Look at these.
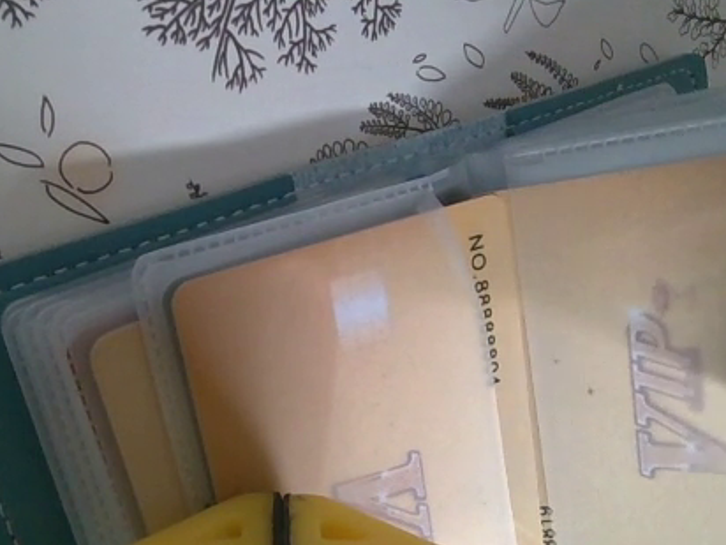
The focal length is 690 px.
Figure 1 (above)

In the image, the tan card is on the right.
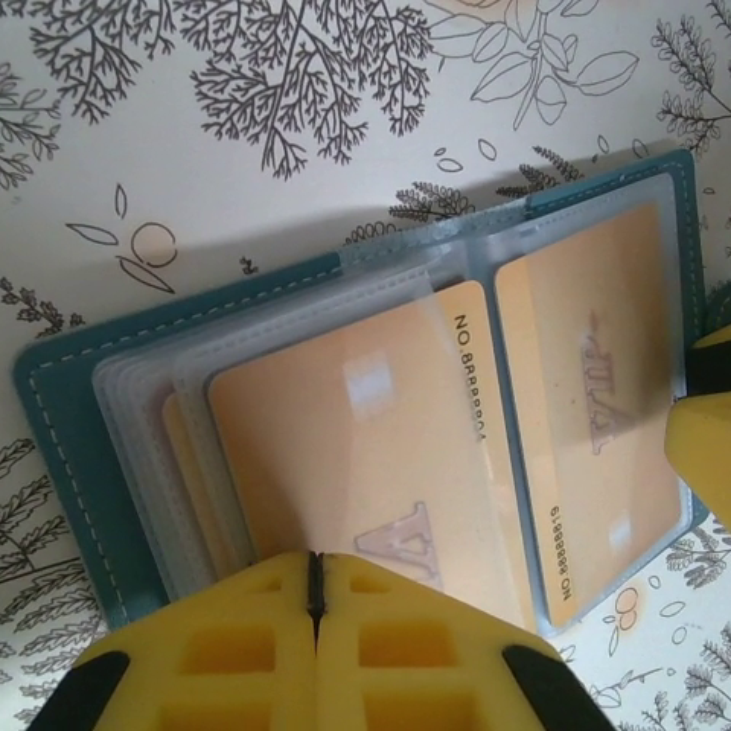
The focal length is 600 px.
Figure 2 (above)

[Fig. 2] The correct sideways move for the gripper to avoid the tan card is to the left.
